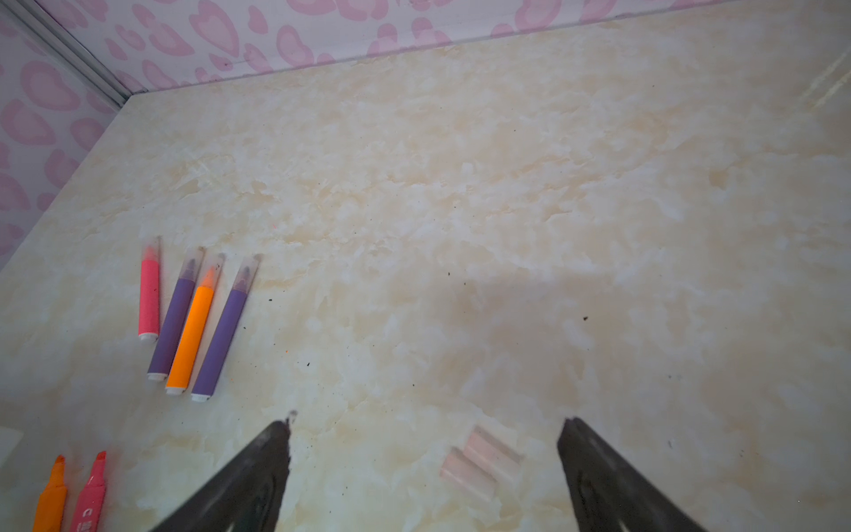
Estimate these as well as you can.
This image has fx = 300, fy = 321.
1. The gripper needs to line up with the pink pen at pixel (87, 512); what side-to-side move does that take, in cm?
From here, 27.3 centimeters left.
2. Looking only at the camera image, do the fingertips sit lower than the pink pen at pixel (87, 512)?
No.
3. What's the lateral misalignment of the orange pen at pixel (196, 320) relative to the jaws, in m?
I'd say 0.224 meters left.
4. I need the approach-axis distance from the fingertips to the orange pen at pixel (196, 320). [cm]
Roughly 18.5 centimeters ahead of the tips.
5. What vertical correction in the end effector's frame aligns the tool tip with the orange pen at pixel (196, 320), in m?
Go 0.091 meters down.
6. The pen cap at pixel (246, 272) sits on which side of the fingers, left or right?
From what I can see, left.
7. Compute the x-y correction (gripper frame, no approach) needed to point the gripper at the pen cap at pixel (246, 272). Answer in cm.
Aligning the claw with the pen cap at pixel (246, 272) in the gripper's frame takes 18.6 centimeters left and 6.1 centimeters down.
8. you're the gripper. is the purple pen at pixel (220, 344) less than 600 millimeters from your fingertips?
Yes
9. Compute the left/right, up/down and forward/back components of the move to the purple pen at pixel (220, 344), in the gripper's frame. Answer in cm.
Go 18.9 centimeters left, 10.1 centimeters down and 16.1 centimeters forward.
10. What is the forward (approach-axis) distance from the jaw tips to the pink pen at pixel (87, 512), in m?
It's 0.073 meters.
